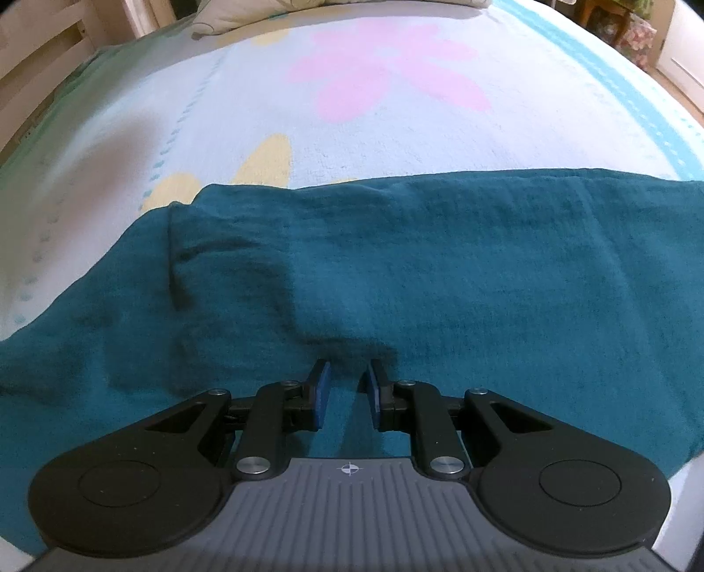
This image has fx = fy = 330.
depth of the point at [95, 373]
Around 15.0 cm.
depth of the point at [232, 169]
Around 22.5 cm.
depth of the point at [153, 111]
Around 30.5 cm.
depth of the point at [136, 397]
Around 14.6 cm.
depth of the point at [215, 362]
Around 14.6 cm.
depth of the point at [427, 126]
Around 22.8 cm.
